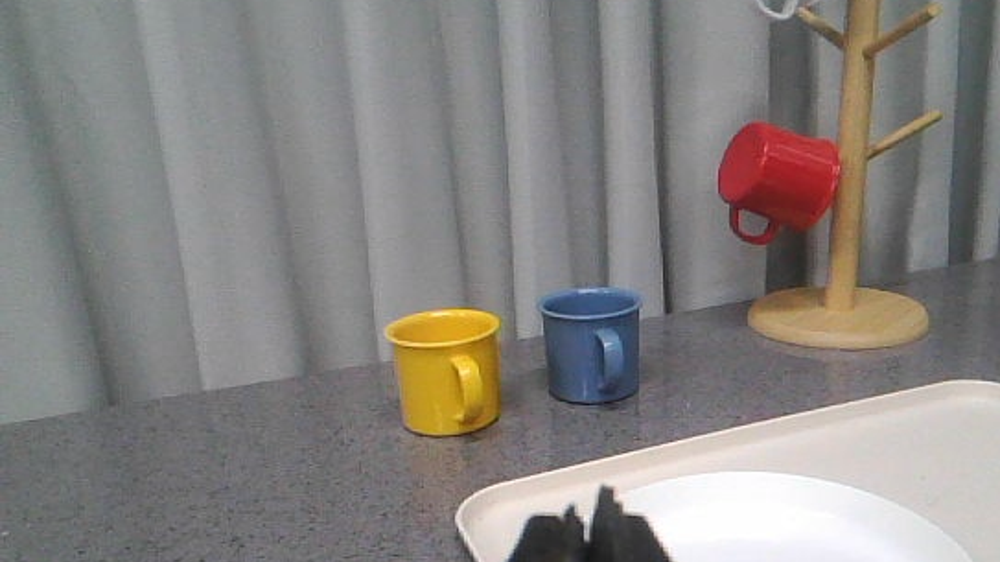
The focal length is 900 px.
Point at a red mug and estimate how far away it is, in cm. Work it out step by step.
Position in the image: (779, 174)
Edges: (718, 171), (830, 202)
Apparent span = √((830 − 718)² + (202 − 171)²) = 116 px
Physical span ≈ 9.4 cm
Depth = focal length × physical span ÷ apparent span = 900 × 9.4 ÷ 116 = 72.9 cm
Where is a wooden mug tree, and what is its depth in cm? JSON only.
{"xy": [849, 317], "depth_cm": 77.1}
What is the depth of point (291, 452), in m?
0.60
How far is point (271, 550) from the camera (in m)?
0.48
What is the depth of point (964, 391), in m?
0.61
